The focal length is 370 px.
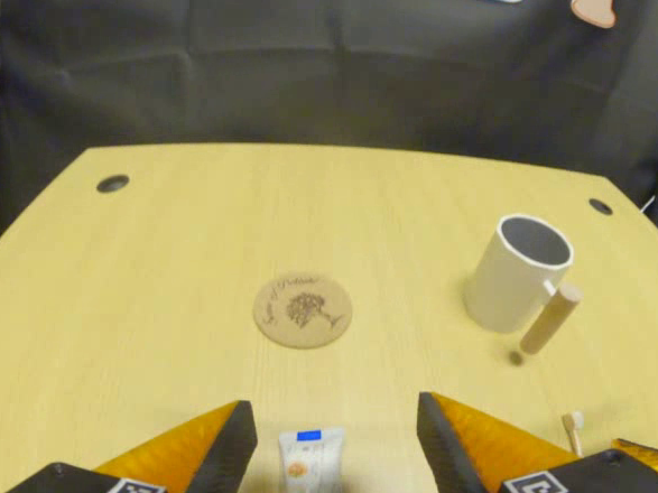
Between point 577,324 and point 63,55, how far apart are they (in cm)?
116.1

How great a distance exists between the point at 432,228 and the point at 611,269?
0.295 m

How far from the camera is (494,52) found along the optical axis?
63.2 centimetres

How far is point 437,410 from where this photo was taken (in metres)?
0.129

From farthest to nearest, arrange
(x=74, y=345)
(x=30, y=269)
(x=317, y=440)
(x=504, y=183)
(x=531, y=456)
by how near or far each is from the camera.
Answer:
(x=504, y=183), (x=30, y=269), (x=74, y=345), (x=317, y=440), (x=531, y=456)

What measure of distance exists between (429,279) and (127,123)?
0.789 m

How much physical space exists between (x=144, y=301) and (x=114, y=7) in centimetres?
77.5

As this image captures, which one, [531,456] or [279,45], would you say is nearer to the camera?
[531,456]

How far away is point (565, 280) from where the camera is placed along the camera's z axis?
38.3 cm

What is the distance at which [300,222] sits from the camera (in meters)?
0.453

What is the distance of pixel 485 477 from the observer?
77 mm

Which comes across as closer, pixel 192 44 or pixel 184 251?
pixel 184 251

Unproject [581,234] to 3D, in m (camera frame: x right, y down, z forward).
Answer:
(0.412, -0.019, 0.474)

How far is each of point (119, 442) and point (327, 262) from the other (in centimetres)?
29.0

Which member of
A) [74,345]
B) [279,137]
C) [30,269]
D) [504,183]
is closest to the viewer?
[74,345]

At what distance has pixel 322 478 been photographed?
7.54 inches

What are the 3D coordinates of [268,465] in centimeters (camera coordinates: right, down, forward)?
(-4.3, 17.6, 20.3)

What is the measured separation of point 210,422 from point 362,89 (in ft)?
2.552

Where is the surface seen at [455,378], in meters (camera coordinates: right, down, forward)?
(0.107, 0.128, 0.270)

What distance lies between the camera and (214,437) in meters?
0.111

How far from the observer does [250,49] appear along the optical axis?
64.8 centimetres

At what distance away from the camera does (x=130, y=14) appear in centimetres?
53.8
